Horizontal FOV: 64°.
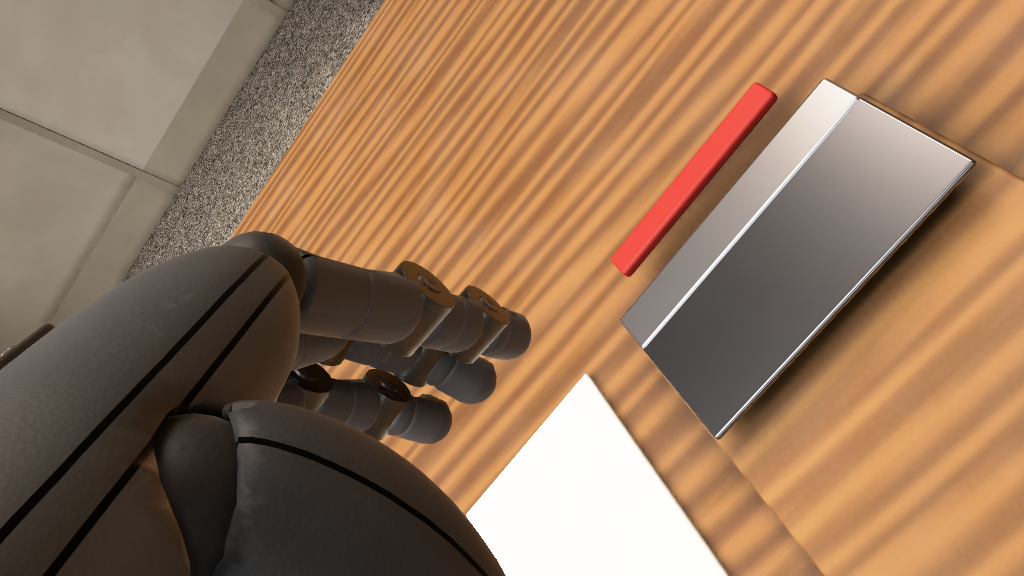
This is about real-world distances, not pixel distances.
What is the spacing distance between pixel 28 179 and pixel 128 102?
1.939ft

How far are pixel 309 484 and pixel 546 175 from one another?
406 mm

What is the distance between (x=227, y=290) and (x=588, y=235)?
1.112 ft

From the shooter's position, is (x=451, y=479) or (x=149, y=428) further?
(x=451, y=479)

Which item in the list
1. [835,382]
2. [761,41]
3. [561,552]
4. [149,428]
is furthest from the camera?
[761,41]

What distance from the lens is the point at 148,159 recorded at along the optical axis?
367.4 centimetres

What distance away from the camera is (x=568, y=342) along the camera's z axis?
41.1 cm

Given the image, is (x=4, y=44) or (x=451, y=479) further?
(x=4, y=44)

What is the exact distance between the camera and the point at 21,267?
381.2 cm

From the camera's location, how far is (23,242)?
3.75 metres

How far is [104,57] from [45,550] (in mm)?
3825

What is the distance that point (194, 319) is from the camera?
0.298 ft

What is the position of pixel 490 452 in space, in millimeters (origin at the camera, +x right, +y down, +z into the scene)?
(-11, 86, 424)

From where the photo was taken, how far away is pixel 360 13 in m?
2.92

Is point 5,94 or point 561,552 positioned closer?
point 561,552

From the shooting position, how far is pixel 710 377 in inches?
12.35

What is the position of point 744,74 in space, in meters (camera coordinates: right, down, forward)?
(0.110, -0.101, 0.387)

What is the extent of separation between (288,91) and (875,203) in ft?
10.32

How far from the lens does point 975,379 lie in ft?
0.85

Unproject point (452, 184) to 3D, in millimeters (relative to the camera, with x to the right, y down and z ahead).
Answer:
(-40, -69, 544)

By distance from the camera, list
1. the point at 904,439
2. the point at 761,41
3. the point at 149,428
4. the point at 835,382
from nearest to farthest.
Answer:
the point at 149,428, the point at 904,439, the point at 835,382, the point at 761,41

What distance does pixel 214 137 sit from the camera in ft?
12.07
